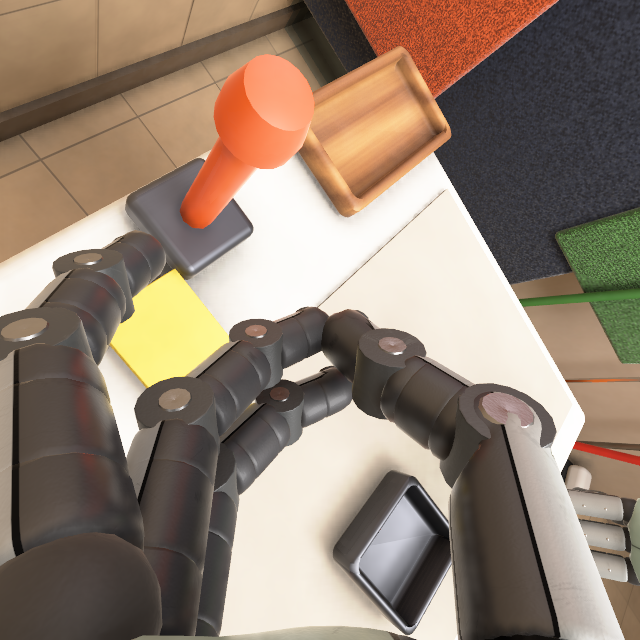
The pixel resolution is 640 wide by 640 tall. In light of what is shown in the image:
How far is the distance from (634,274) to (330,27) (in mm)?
1132

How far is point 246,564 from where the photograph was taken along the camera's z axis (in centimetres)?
32.7

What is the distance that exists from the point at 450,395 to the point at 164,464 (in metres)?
0.065

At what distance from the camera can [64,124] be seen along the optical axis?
42.20 inches

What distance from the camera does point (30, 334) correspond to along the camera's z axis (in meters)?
0.069

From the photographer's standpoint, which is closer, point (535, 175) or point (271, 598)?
point (271, 598)

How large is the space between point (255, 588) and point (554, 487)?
1.100 ft

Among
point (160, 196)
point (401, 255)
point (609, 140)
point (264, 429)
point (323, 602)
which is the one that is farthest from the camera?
point (609, 140)

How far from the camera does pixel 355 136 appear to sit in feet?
1.395

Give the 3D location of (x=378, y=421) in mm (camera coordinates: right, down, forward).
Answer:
(61, 106, 410)

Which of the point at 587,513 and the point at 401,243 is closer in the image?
the point at 587,513

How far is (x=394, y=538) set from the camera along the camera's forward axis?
39.7 centimetres

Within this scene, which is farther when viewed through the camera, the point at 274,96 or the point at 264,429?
the point at 274,96

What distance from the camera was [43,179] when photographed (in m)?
1.034

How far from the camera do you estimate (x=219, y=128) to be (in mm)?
182

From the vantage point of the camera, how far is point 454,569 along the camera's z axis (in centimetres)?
7.0

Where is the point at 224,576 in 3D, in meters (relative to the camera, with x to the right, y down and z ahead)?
(-0.021, 0.056, 0.085)

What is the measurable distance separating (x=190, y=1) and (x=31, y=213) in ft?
2.275

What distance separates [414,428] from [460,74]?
3.614 ft

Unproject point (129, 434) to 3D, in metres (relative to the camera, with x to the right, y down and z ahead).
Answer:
(-0.145, 0.087, 0.298)

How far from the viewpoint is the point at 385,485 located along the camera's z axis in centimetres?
38.9

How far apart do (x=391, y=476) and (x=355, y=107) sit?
395 mm

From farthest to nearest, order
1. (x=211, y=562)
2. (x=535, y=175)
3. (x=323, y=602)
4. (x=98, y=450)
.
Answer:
(x=535, y=175)
(x=323, y=602)
(x=211, y=562)
(x=98, y=450)
